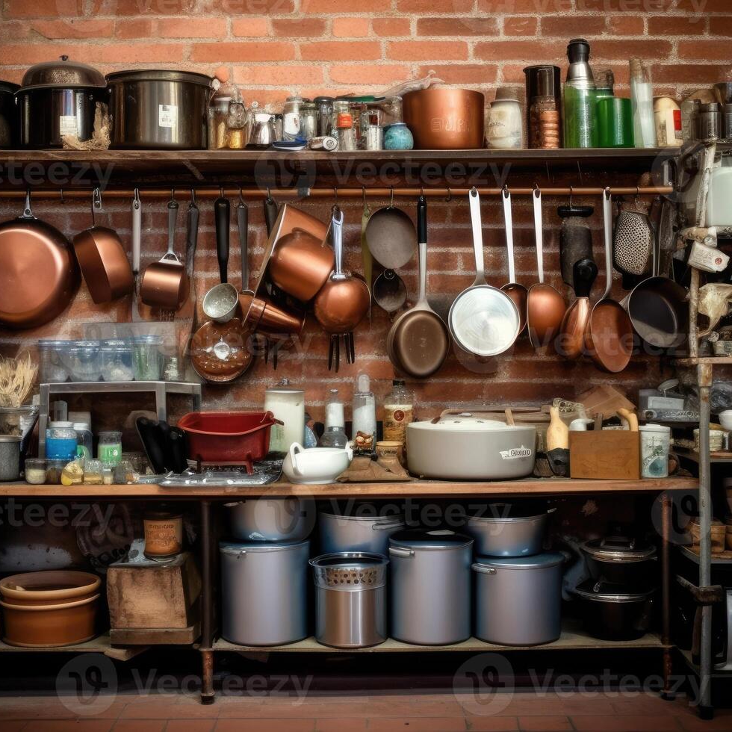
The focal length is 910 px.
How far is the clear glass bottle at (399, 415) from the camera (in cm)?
324.8
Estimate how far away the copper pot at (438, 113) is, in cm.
312.7
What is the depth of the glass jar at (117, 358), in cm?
322.5
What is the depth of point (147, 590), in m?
2.932
